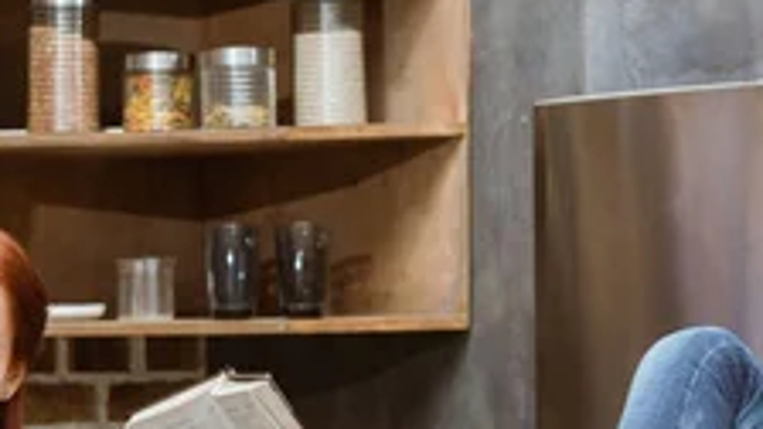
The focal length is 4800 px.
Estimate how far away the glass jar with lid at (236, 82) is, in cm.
750.9
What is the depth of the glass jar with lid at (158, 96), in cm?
753.9
